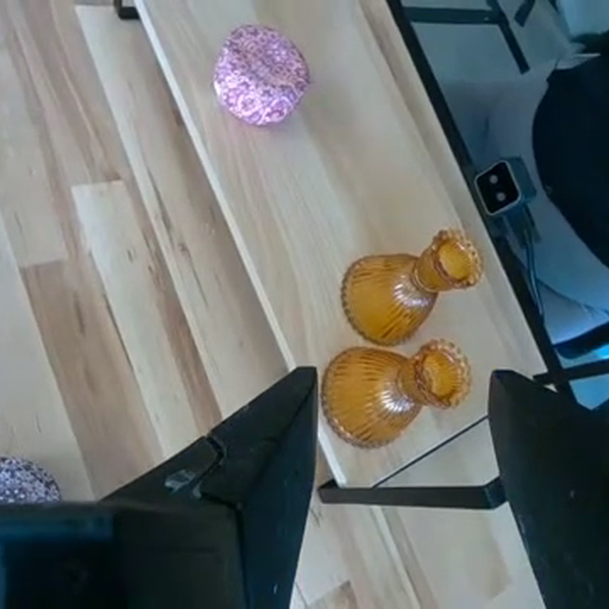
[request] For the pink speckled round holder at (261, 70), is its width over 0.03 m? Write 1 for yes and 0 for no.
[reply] 1
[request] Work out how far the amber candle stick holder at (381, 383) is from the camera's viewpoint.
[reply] Around 0.347 m
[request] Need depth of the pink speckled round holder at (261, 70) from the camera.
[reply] Around 0.371 m
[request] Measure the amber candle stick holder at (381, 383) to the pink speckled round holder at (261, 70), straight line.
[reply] Around 0.225 m
